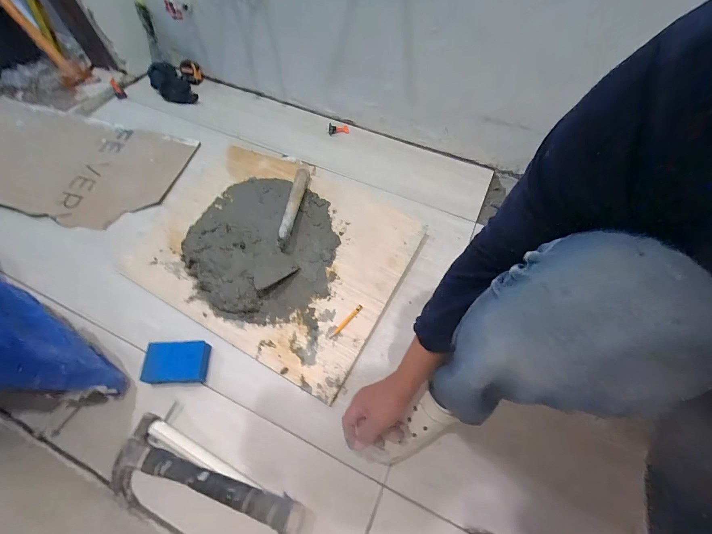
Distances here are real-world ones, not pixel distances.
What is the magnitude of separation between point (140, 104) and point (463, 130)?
102.9cm

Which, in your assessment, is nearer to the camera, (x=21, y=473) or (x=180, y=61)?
(x=21, y=473)

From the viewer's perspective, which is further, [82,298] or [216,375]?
[82,298]

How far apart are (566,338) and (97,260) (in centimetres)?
92.0

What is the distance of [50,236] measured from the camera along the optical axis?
758 millimetres

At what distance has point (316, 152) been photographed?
2.852 feet

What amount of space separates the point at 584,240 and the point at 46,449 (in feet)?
2.693

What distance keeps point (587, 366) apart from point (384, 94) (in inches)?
31.99

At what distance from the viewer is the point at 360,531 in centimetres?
49.0

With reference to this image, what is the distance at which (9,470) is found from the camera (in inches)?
17.35

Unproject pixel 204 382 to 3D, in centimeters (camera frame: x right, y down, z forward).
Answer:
(-29.4, 22.4, 60.0)

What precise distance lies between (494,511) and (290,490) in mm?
337

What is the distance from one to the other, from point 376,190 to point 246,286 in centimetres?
42.4

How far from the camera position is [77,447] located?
21.53 inches

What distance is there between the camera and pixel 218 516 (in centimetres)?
49.2

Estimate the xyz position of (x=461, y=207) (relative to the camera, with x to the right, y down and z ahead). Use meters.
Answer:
(0.280, -0.156, 0.817)

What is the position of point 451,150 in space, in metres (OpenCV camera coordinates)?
(0.278, -0.337, 0.895)

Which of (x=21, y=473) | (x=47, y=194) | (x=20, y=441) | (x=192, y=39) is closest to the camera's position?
(x=21, y=473)

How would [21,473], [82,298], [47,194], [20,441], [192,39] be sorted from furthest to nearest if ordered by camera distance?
1. [192,39]
2. [47,194]
3. [82,298]
4. [20,441]
5. [21,473]

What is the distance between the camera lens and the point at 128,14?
939 mm

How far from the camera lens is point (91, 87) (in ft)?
3.261

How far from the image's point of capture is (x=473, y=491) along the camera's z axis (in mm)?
522

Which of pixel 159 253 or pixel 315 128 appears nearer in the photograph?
pixel 159 253
